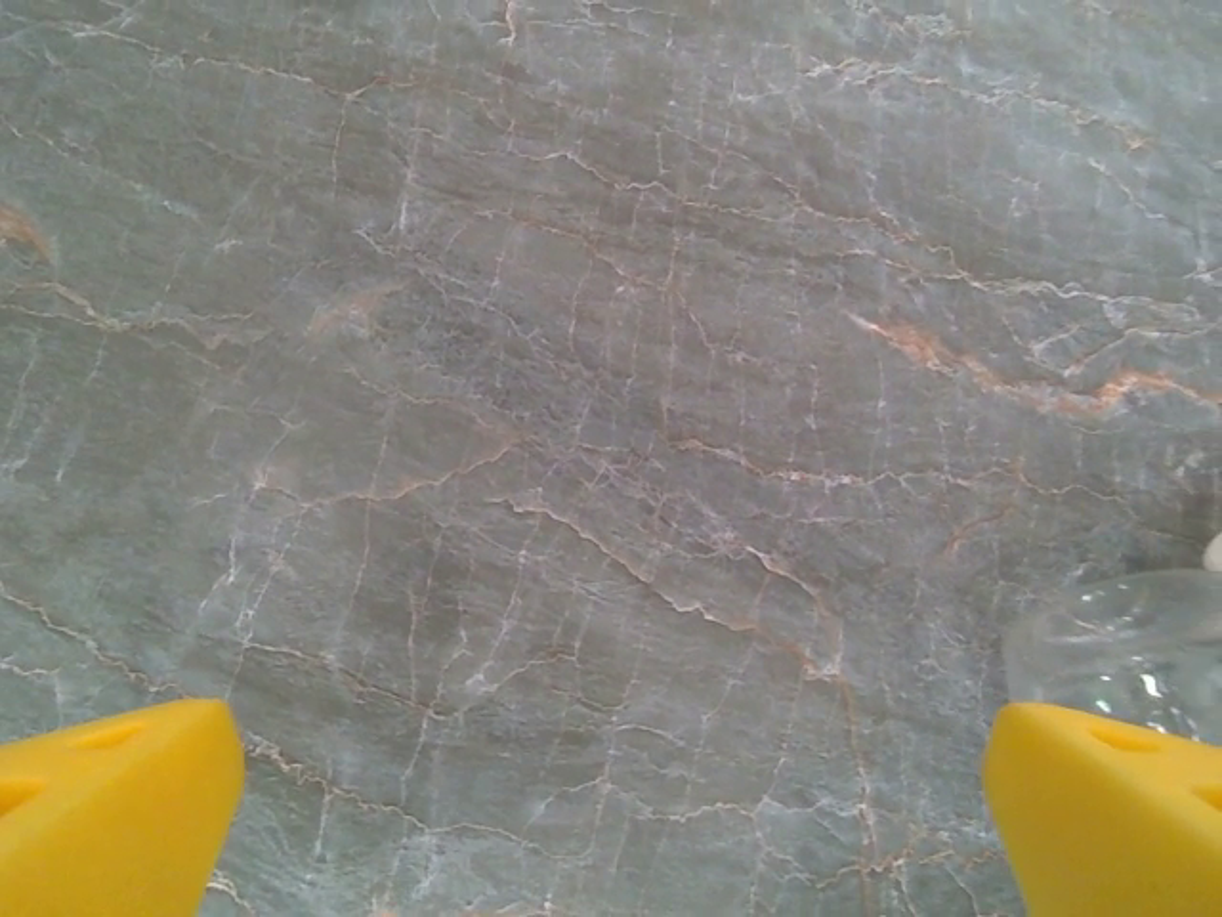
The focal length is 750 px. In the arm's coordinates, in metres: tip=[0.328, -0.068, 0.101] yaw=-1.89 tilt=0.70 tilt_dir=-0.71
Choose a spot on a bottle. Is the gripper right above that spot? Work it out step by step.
Bottle: pixel (1127, 648)
Going straight down, the gripper lands at: (500, 675)
Gap right in the picture ≈ 0.185 m
Gap up in the picture ≈ 0.001 m
Picture right, in the arm's axes = (cos(yaw), sin(yaw)) = (cos(-1.89), sin(-1.89)) = (-0.314, -0.949)
Picture up, in the arm's axes = (-sin(yaw), cos(yaw)) = (0.949, -0.314)
Move = gap right × picture right + gap up × picture up = 0.185 × (-0.314, -0.949) + 0.001 × (0.949, -0.314) = (-0.057, -0.176) m
New position = tip + move = (0.328, -0.068) + (-0.057, -0.176) = (0.271, -0.244) m
Length of the move = √((-0.057)² + (-0.176)²) = 0.185 m
Lined up (within 0.02 m)? 0.185 ≥ 0.02, so no
